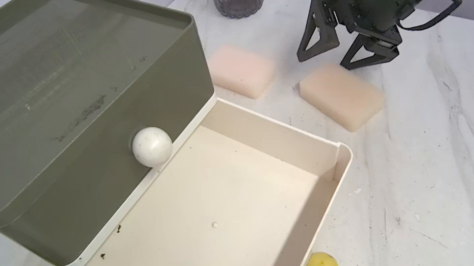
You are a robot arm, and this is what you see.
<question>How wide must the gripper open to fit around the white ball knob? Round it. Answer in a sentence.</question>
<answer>It's about 3 centimeters across.</answer>
